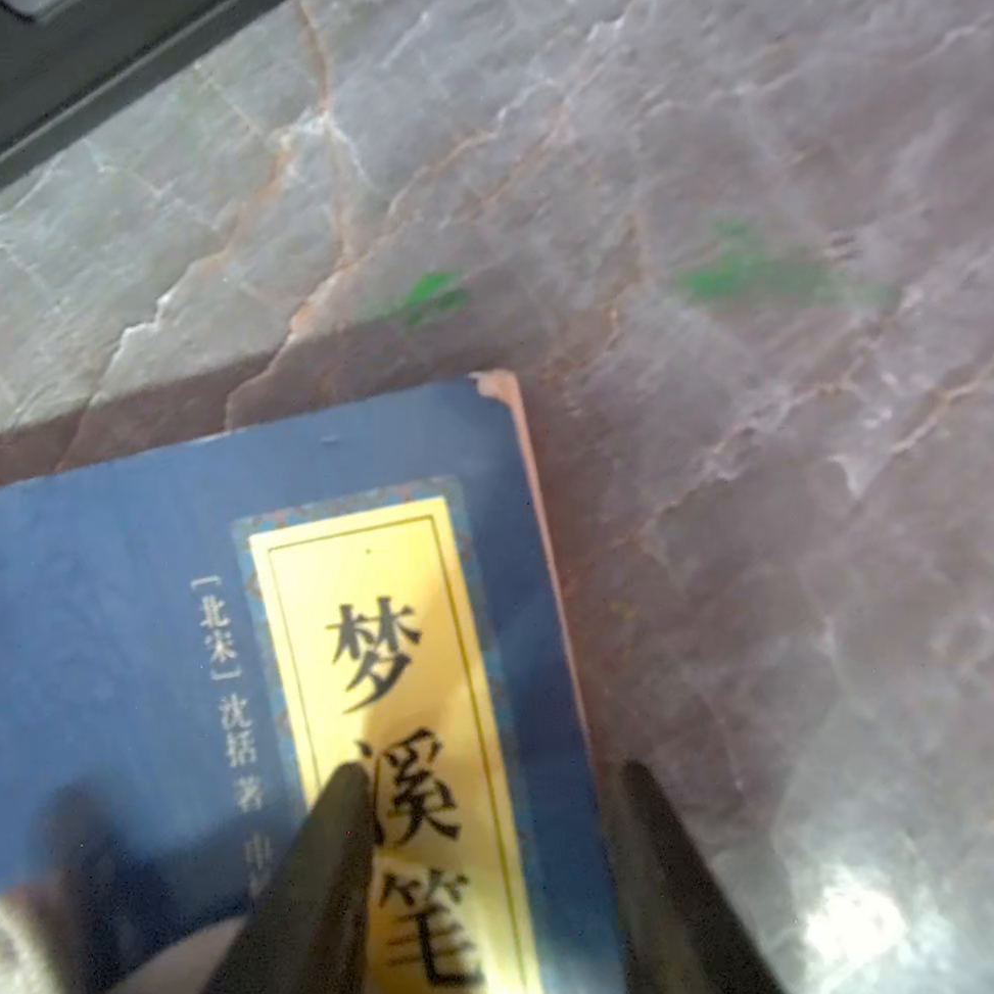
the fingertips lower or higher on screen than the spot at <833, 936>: Higher.
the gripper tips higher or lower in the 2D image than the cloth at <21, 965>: Higher.
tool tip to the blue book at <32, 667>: 7.6 cm.
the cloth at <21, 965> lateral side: Left.
